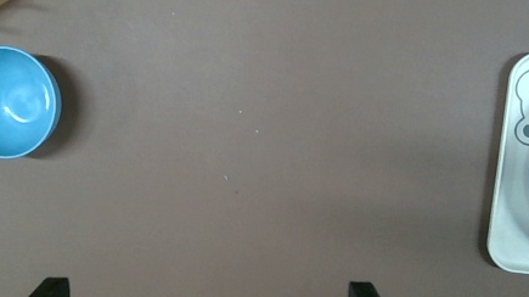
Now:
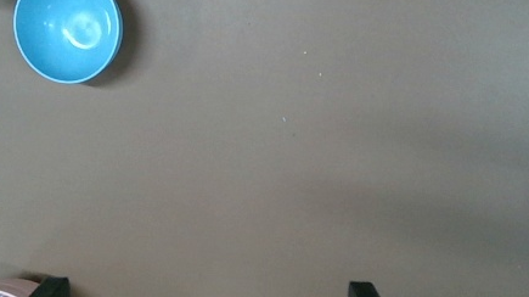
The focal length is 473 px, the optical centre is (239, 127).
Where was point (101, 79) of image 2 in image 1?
[43, 151]
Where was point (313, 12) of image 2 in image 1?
[244, 73]
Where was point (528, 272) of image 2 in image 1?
out of view
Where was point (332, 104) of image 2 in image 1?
[271, 158]
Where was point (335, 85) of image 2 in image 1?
[272, 141]
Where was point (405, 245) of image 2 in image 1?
hidden
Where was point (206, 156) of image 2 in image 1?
[152, 219]
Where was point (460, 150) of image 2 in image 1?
[397, 194]
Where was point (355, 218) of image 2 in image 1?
[304, 269]
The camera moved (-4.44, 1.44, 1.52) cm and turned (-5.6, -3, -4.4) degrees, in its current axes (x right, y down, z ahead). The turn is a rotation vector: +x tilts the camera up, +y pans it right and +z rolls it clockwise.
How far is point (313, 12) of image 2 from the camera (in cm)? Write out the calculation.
Same point in image 1: (244, 73)
Lens distortion: small
Corrected for the turn = (244, 73) rotated by (5.6, 3, 4.4) degrees = (275, 27)
Disparity in x = 275 - 313 = -38 px
Pixels from centre = 275 - 239 = 36 px
Depth = (focal length * move right - pixels from centre * move ahead) / disparity = (473 * (-4.44) - 36 * 1.52) / (-38) = (-2100.12 - 54.72) / (-38) = -2154.84 / (-38) = 56.7 cm
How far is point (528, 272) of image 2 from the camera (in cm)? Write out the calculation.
Same point in image 1: out of view, so can't triangulate
Depth ≈ 57.8 cm
